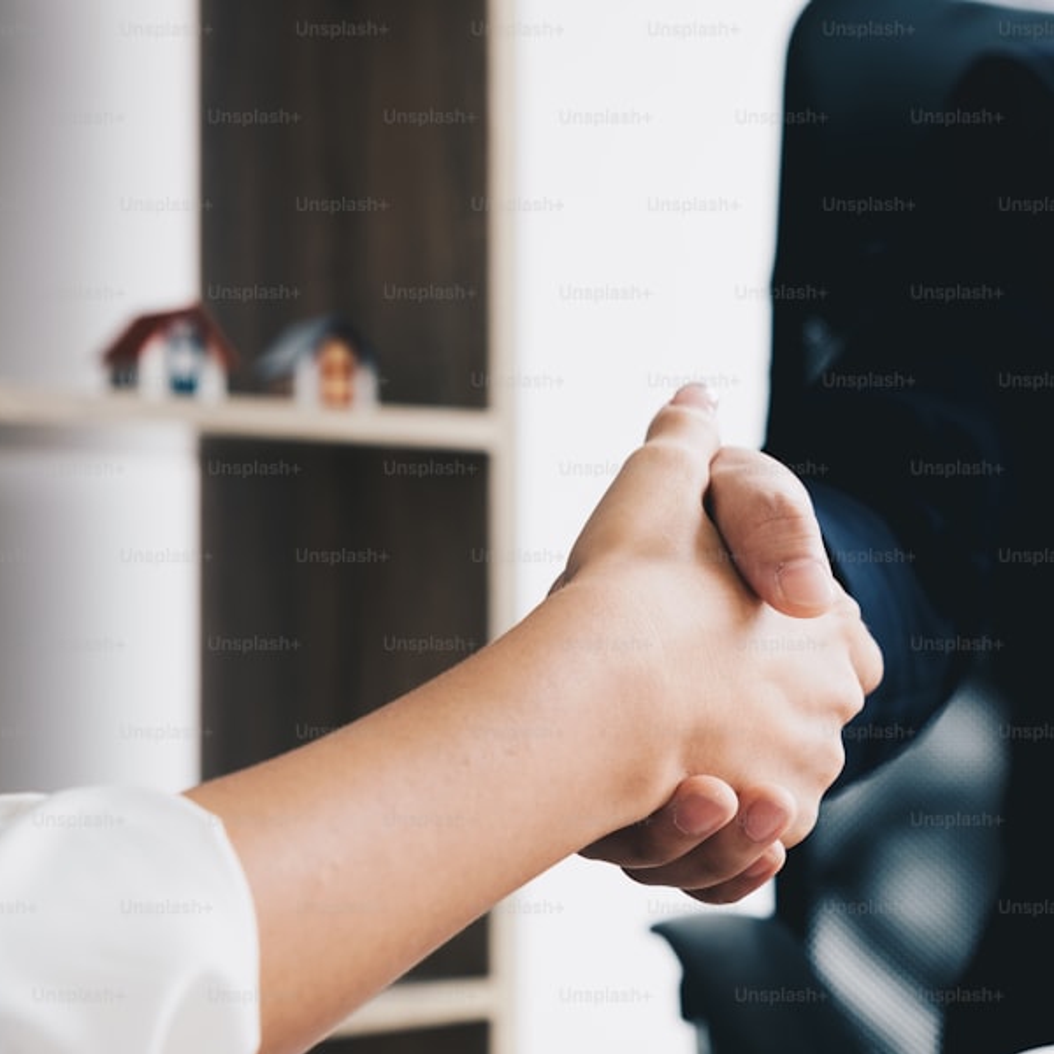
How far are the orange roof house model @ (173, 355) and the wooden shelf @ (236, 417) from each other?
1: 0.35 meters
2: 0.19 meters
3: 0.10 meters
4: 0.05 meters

4

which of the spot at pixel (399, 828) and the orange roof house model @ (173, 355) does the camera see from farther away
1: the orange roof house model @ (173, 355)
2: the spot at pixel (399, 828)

1

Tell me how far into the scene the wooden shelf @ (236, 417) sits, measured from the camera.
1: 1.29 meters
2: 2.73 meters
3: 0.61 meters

1

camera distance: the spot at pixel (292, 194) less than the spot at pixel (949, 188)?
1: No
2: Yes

1

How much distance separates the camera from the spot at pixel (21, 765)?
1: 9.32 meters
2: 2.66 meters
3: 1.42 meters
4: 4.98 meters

3

